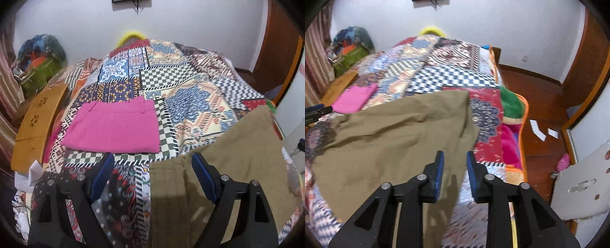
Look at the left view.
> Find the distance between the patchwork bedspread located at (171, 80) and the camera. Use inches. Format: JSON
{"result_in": 15.7}
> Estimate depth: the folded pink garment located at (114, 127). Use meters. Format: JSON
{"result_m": 0.261}
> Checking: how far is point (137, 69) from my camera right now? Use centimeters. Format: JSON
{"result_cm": 42.6}
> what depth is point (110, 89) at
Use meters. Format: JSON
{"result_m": 0.378}
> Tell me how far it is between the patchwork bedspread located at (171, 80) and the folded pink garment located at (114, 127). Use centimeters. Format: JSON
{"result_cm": 26.5}
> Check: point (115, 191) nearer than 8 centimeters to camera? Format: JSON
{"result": false}
